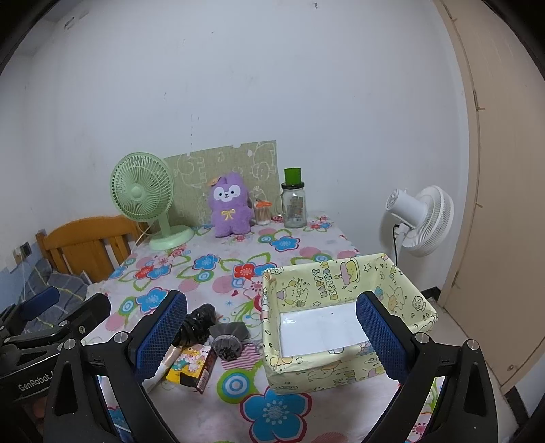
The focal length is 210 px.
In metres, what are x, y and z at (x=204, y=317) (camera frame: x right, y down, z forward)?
(-0.104, 0.131, 0.297)

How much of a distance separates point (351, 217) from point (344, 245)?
1.101 feet

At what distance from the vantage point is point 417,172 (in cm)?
76.4

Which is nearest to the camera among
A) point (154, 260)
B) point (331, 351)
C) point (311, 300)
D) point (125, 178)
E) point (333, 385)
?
point (331, 351)

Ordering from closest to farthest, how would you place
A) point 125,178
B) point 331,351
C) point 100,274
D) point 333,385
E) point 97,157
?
point 331,351 < point 333,385 < point 125,178 < point 97,157 < point 100,274

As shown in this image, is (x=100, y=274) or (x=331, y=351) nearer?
(x=331, y=351)

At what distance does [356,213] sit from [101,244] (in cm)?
118.7

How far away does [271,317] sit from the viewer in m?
0.235

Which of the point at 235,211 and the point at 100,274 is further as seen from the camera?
the point at 100,274

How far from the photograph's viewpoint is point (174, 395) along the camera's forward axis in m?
0.201

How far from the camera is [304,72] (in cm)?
59.4

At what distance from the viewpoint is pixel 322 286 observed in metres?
0.308

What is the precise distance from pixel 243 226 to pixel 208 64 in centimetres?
61.5

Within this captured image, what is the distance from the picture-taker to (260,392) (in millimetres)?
212

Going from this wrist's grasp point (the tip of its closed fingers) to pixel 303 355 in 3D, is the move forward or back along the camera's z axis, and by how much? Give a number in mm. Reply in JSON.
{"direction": "forward", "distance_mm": 36}

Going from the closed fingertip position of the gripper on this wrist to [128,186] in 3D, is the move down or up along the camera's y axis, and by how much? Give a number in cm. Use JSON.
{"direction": "up", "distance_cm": 17.2}

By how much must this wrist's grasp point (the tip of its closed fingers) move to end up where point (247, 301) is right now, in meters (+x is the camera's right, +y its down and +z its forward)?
(-0.045, 0.092, 0.255)

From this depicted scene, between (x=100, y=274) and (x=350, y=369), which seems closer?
(x=350, y=369)

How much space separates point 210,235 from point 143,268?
254mm

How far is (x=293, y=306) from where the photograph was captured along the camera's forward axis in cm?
32.1

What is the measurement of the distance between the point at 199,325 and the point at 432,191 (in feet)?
2.826

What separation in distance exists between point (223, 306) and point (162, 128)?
2.202 feet

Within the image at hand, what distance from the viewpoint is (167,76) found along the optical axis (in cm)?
55.2

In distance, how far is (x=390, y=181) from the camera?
0.777 m

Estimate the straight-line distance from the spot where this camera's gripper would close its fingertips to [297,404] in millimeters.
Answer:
184

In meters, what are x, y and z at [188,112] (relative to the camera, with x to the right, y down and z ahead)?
(-0.298, -0.438, 0.627)

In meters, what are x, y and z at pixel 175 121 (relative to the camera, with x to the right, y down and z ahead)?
(-0.351, -0.411, 0.636)
